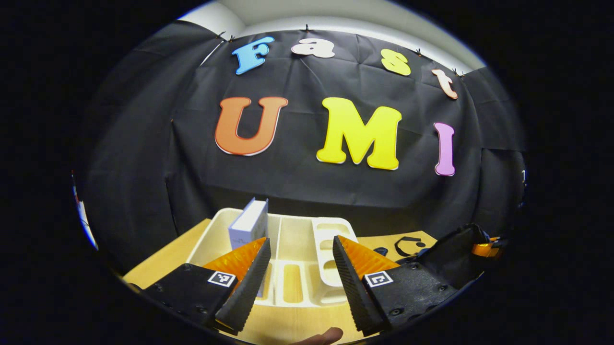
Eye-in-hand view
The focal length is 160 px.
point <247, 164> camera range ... 52.3 centimetres
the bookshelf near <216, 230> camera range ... 28.6 centimetres
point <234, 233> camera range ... 16.9 centimetres
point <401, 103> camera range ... 49.5 centimetres
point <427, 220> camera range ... 54.9 centimetres
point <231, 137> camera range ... 51.3 centimetres
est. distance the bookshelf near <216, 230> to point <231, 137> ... 39.1 centimetres
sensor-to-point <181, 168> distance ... 50.9 centimetres
